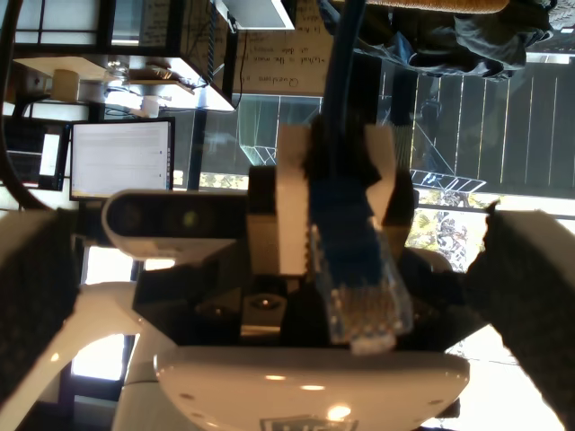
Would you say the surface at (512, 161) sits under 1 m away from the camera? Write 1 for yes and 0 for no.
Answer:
0
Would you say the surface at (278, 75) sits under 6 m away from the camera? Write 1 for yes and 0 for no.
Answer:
1
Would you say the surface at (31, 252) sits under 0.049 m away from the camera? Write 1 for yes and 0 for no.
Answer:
0
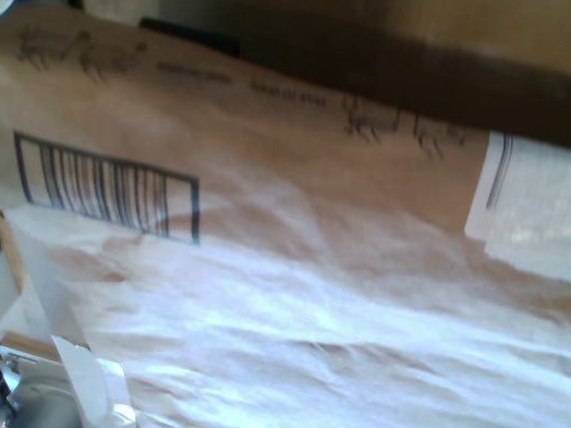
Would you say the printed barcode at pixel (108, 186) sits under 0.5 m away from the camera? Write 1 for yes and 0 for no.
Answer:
1
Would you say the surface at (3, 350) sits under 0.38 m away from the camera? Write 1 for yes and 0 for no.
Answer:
0
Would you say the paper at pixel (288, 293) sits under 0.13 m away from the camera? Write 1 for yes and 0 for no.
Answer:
0
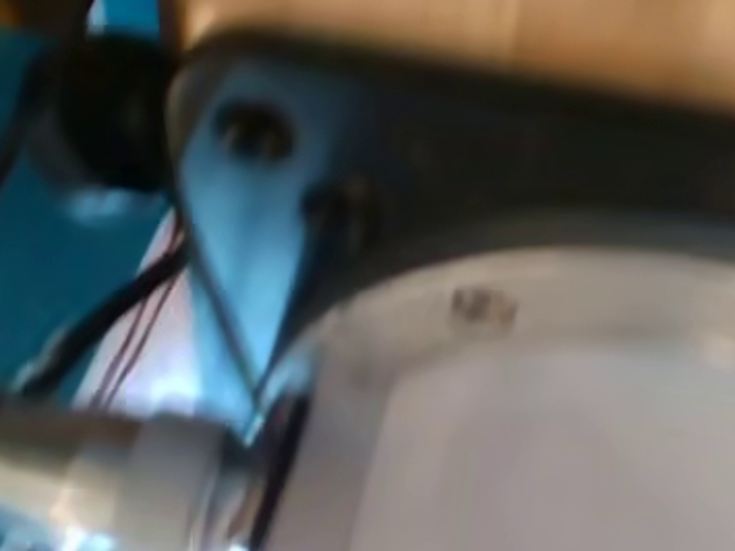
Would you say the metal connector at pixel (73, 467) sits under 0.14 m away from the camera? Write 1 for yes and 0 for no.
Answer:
0
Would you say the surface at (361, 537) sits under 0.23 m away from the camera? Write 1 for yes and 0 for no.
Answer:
1
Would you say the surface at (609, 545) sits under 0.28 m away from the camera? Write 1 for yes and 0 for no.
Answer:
1
